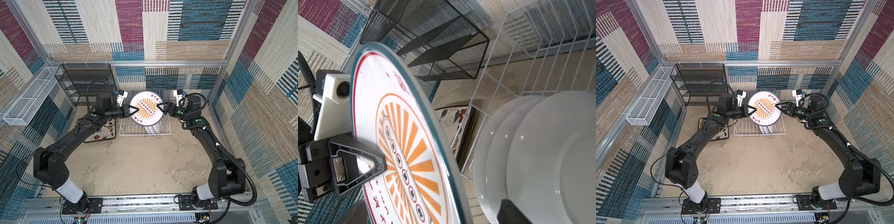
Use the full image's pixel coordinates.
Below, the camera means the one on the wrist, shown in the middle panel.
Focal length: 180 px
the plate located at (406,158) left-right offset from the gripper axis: 2 cm left
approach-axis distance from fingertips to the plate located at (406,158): 5 cm
